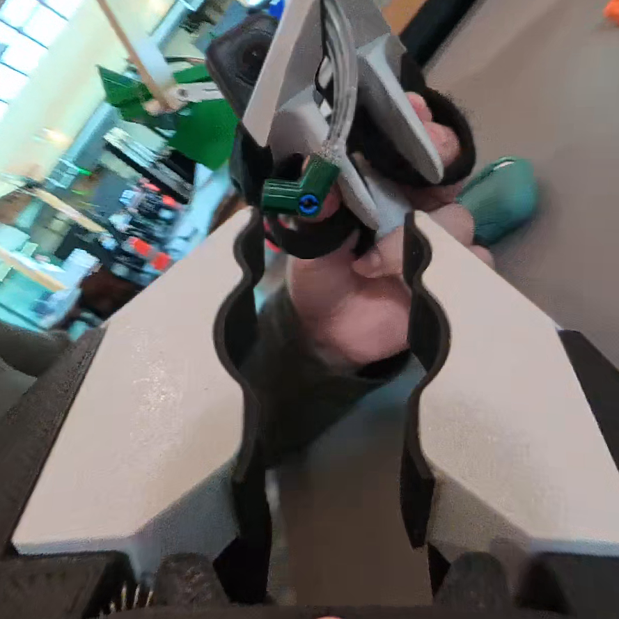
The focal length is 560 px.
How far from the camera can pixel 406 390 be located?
12.48 inches

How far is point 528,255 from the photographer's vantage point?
0.289m

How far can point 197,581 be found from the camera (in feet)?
0.204

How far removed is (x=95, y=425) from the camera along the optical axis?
80 millimetres

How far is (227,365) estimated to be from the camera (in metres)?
0.092

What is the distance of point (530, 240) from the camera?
11.59 inches
